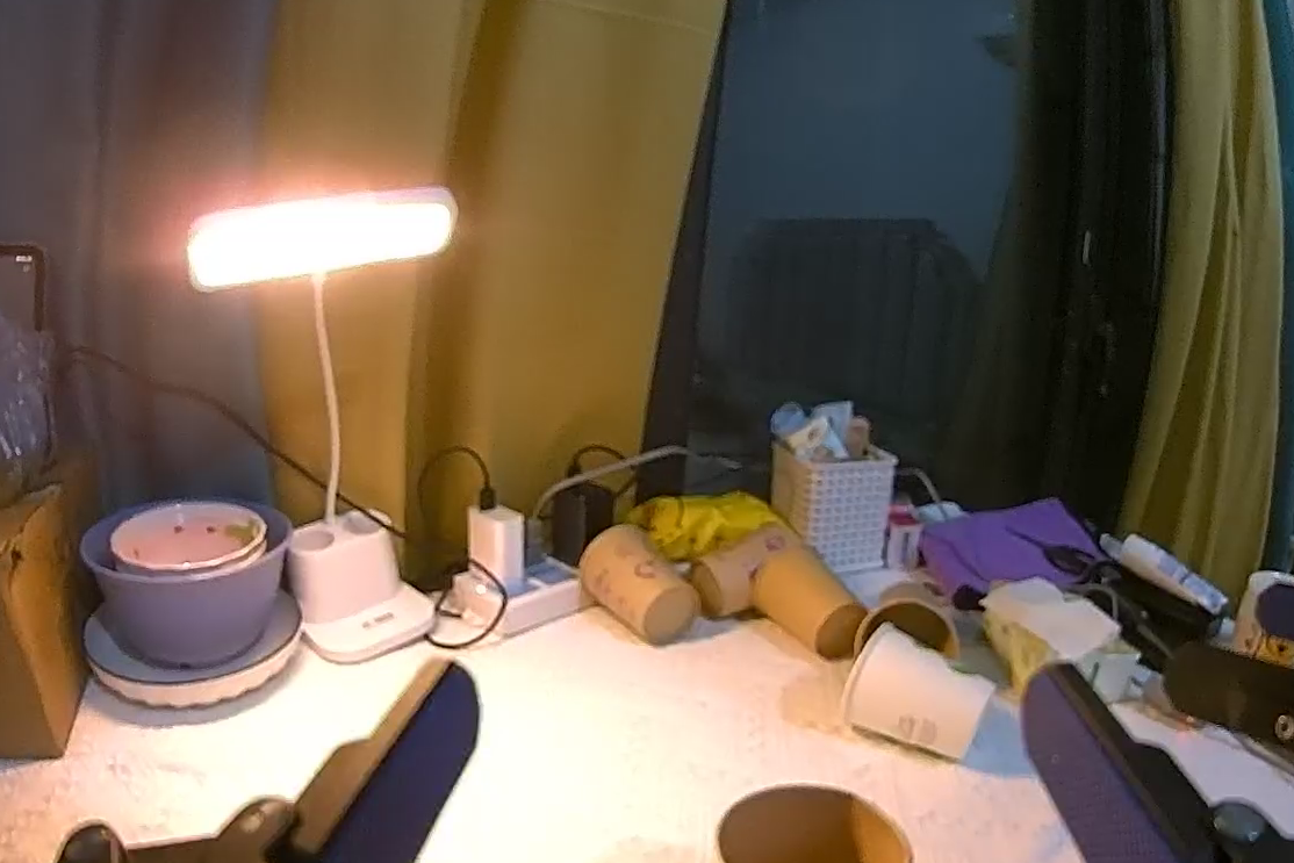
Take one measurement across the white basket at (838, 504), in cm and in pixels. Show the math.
Real span ≈ 11.6 cm
Edge pixels: (773, 505), (889, 509)
Span in the image = √((889 − 773)² + (509 − 505)²) = 116 px
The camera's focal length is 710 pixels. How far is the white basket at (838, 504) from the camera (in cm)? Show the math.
Depth = focal length × real span ÷ span in the image = 710 × 11.6 ÷ 116 = 71.0 cm
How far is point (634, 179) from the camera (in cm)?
61.2
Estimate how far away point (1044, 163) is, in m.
1.184
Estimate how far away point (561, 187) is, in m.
0.563
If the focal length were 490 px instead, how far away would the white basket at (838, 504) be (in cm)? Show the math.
Depth = focal length × real span ÷ span in the image = 490 × 11.6 ÷ 116 = 49.0 cm
